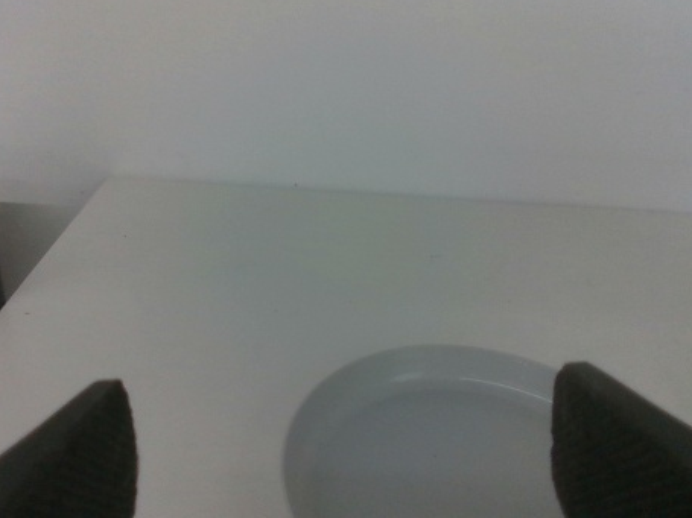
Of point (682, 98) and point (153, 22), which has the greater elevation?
Point (153, 22).
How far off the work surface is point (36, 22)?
136 mm.
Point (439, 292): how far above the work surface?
0 mm.
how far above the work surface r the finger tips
164 mm.
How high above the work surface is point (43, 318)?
0 mm.
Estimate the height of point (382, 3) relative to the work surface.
171 mm.
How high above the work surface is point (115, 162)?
15 mm.
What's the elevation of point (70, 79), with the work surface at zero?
90 mm.
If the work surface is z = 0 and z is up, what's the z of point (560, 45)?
147 mm.
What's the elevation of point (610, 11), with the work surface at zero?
176 mm.
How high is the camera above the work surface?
245 mm.
